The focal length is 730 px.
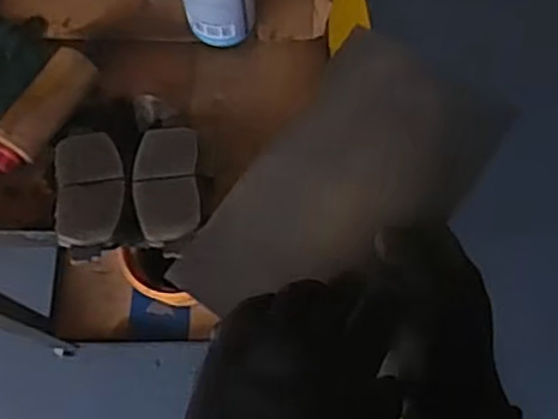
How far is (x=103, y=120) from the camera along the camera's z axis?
712mm

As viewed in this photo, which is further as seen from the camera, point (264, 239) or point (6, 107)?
point (6, 107)

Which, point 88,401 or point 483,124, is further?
point 88,401

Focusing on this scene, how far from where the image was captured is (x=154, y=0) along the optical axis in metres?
0.742

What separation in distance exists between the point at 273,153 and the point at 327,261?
0.091m

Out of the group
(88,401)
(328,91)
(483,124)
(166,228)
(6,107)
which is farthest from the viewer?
(88,401)

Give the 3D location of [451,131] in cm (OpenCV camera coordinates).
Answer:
(11.6, -5.2, 48.0)

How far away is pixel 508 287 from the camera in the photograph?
87.97 inches

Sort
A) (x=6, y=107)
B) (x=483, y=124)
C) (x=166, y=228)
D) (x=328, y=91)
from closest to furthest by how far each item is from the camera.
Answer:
(x=483, y=124), (x=328, y=91), (x=166, y=228), (x=6, y=107)

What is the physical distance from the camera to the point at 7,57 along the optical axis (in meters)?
0.710

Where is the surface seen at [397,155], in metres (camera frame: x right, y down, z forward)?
(0.081, -0.037, 0.492)

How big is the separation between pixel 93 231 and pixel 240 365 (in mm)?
271

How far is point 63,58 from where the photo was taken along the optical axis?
2.265ft

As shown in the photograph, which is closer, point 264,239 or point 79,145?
point 264,239

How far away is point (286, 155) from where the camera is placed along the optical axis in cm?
51.8

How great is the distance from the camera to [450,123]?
481 mm

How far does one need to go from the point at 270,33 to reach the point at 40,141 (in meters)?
0.243

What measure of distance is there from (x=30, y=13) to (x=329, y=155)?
394 mm

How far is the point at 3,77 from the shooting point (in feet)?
2.299

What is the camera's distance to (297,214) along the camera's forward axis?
1.644 ft

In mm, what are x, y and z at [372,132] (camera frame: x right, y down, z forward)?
(65, -53, 501)

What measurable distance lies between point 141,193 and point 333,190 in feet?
0.670

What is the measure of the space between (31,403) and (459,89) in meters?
1.203
